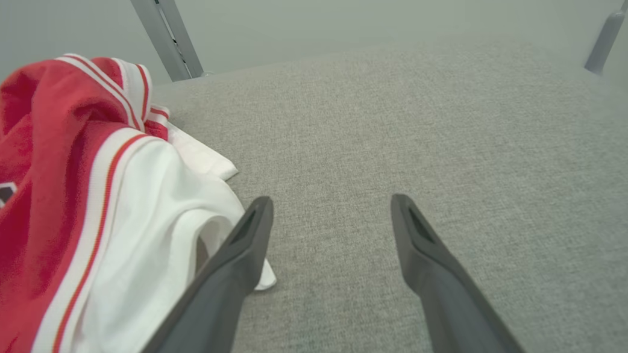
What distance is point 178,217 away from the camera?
13.2 centimetres

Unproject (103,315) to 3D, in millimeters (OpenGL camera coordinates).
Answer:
(-84, -56, -118)

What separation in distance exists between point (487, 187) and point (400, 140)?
6.4cm

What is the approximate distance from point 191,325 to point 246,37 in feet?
2.128

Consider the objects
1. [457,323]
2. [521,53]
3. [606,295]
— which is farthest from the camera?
[521,53]

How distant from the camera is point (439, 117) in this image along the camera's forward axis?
22.0 centimetres

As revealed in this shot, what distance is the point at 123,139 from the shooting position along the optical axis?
15.3 cm

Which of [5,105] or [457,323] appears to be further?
[5,105]

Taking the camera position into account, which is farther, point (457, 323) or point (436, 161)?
point (436, 161)

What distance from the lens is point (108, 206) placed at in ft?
0.469

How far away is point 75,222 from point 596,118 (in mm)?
337

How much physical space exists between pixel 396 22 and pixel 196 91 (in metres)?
0.483

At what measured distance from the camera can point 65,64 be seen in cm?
16.8

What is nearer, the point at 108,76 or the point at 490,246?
the point at 490,246

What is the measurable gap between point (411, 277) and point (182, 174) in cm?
11.7

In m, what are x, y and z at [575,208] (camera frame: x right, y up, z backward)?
(0.141, -0.017, -0.154)

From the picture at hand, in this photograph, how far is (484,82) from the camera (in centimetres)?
25.2

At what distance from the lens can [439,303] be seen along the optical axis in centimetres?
7.1

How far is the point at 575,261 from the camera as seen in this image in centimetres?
13.4

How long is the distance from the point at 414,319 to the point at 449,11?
2.226 ft

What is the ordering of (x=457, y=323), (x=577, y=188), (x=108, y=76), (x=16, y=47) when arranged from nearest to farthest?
1. (x=457, y=323)
2. (x=577, y=188)
3. (x=108, y=76)
4. (x=16, y=47)

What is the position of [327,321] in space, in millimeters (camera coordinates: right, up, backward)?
(6, -64, -129)

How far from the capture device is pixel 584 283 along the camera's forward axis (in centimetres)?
12.7
